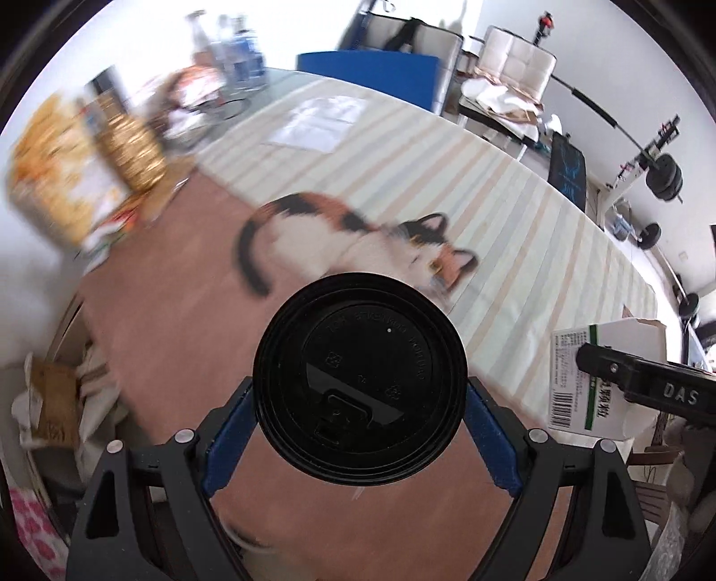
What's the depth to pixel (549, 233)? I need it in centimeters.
Roughly 38 cm from the viewpoint.
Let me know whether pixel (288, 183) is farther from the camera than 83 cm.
No
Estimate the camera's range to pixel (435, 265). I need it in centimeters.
I'd estimate 34 cm.
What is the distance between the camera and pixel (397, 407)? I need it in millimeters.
It's roughly 103 mm from the lens.
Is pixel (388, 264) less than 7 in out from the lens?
No
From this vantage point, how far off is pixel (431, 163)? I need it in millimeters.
The depth is 409 mm.
